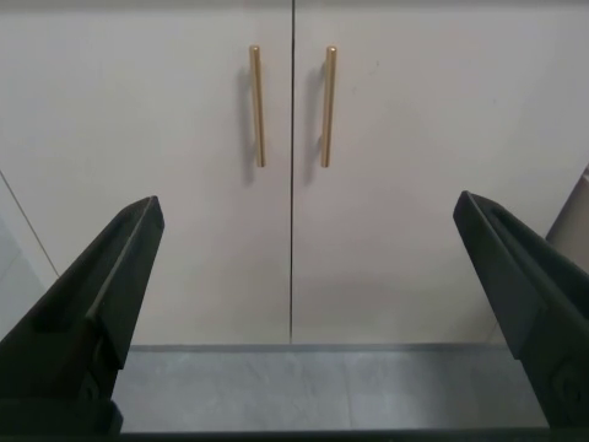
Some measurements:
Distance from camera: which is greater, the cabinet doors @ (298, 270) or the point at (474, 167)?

the cabinet doors @ (298, 270)

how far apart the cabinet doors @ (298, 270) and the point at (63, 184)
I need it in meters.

0.355 m

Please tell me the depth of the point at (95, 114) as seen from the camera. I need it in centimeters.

45.7 cm

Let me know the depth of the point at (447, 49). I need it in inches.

16.6 in

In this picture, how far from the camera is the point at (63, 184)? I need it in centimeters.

52.0 cm

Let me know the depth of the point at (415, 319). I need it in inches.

28.9 in

